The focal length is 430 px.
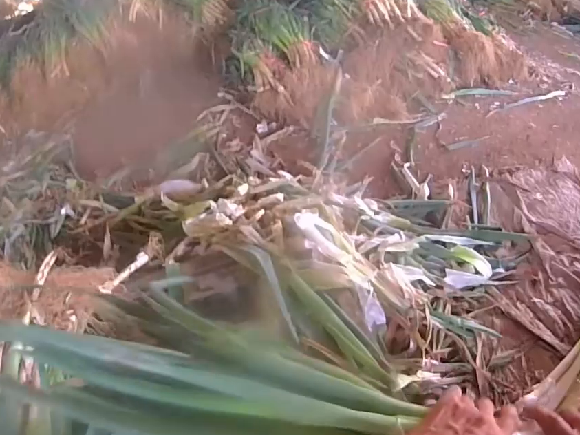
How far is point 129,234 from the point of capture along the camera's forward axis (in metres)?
1.284

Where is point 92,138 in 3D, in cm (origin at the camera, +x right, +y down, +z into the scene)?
(-86.7, -37.1, 172.1)

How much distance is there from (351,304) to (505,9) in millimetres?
2639

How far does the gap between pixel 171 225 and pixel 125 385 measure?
33.70 inches

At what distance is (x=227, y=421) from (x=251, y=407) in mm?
32

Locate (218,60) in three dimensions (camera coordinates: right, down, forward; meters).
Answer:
(-0.358, -0.817, 2.066)

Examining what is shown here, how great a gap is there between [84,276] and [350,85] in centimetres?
120.8

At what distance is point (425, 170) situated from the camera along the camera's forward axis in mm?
1391

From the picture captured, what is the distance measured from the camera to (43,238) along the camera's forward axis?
1.285 m

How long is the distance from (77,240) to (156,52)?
1212 mm

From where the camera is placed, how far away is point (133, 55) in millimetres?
1995

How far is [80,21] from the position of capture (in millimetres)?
1994

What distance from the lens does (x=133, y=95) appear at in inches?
77.66

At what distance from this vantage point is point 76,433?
42.5cm

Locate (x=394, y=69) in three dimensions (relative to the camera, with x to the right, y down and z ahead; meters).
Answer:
(0.439, -0.631, 1.684)

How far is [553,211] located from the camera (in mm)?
1160

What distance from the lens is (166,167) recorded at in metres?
1.469
